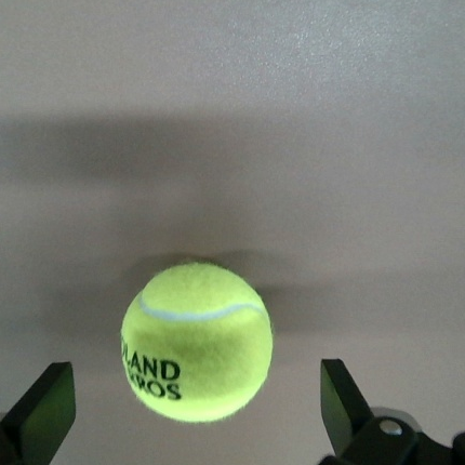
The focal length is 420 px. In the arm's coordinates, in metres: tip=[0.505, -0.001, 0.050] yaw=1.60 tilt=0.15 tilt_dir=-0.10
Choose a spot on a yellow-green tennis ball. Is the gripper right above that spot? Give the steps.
Yellow-green tennis ball: at (197, 337)
Spot straight below the gripper: (197, 368)
Offset right in the image ≈ -0.001 m
Offset up in the image ≈ 0.011 m
Image right, in the arm's axes = (cos(yaw), sin(yaw)) = (cos(1.60), sin(1.60)) = (-0.029, 1.000)
Image up, in the arm's axes = (-sin(yaw), cos(yaw)) = (-1.000, -0.029)
Move = offset right × image right + offset up × image up = -0.001 × (-0.029, 1.000) + 0.011 × (-1.000, -0.029) = (-0.011, -0.001) m
Goal = tip + move = (0.505, -0.001) + (-0.011, -0.001) = (0.494, -0.002) m
Distance to move = √((-0.011)² + (-0.001)²) = 0.011 m
Lined up (within 0.02 m)? 0.011 < 0.02, so yes
